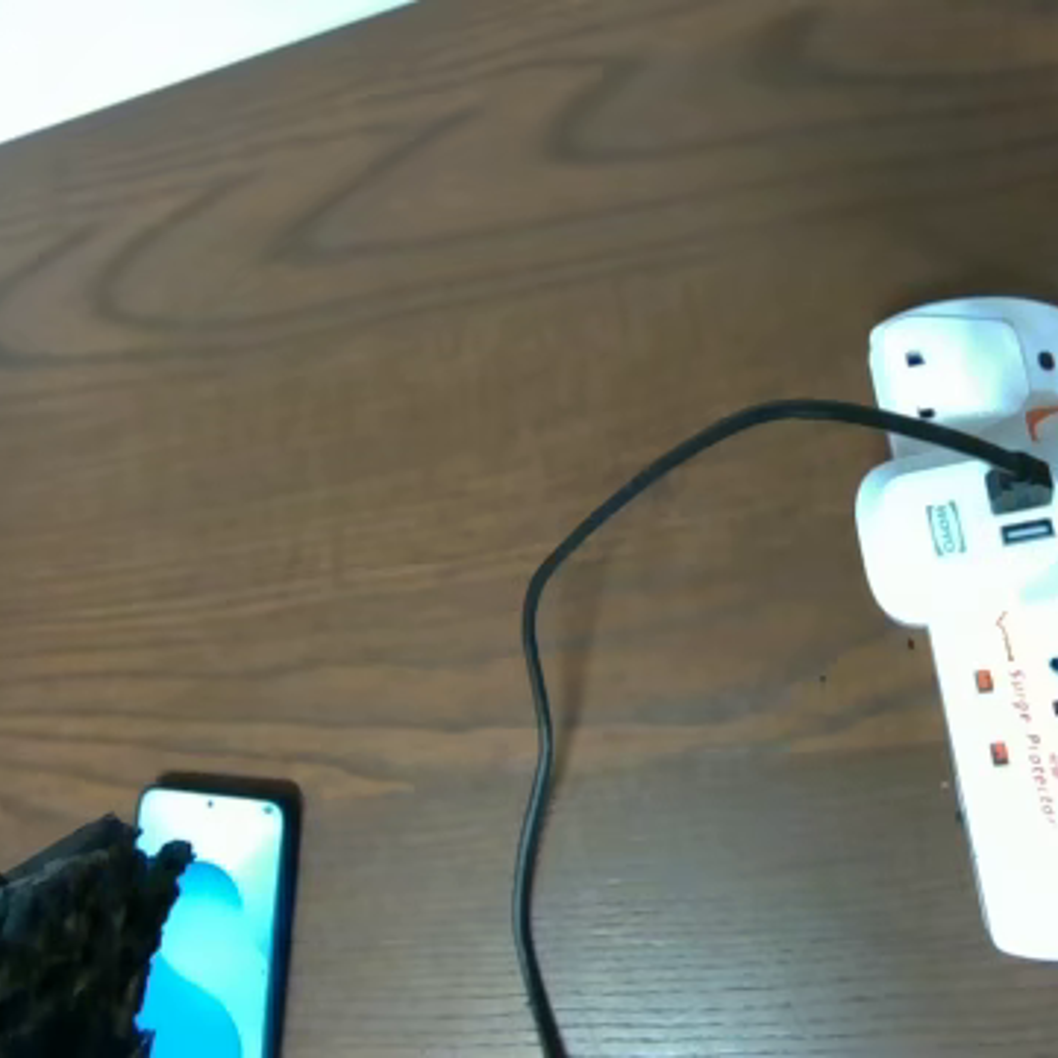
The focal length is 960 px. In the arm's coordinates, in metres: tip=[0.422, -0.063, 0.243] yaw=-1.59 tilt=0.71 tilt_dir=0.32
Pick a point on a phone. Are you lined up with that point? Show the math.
Phone: pixel (221, 965)
Spot straight below the gripper: (797, 790)
Error right in the image: about -0.224 m
Error up in the image: about -0.070 m
Image right, in the arm's axes = (cos(yaw), sin(yaw)) = (cos(-1.59), sin(-1.59)) = (-0.019, -1.000)
Image up, in the arm's axes = (-sin(yaw), cos(yaw)) = (1.000, -0.019)
Move = error right * image right + error up * image up = -0.224 * (-0.019, -1.000) + (-0.070) * (1.000, -0.019) = (-0.066, 0.225) m
New position = tip + move = (0.422, -0.063) + (-0.066, 0.225) = (0.356, 0.162) m
Length of the move = sqrt((-0.066)^2 + 0.225^2) = 0.234 m
Lined up (within 0.02 m)? 0.234 >= 0.02, so no
